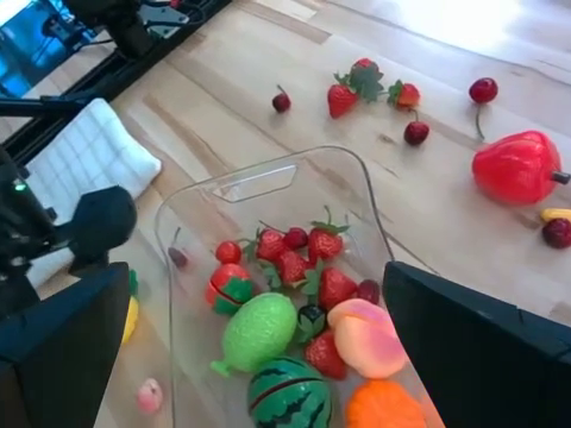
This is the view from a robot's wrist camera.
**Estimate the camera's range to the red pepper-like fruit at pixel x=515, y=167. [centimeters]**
30.5

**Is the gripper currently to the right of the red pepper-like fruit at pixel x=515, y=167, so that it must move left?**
No.

